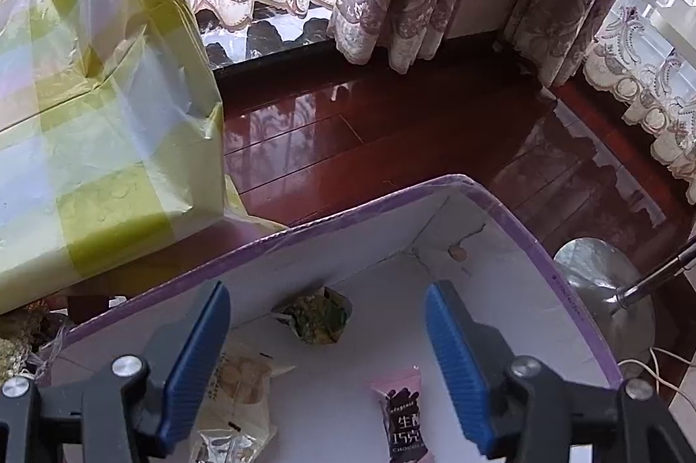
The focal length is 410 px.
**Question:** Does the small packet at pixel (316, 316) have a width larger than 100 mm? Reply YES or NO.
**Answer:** NO

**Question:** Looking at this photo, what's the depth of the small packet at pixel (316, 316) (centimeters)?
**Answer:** That's 29.5 cm.

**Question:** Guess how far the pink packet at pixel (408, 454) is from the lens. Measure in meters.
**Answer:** 0.249 m.

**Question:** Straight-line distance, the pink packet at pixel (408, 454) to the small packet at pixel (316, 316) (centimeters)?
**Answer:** That's roughly 12.9 cm.

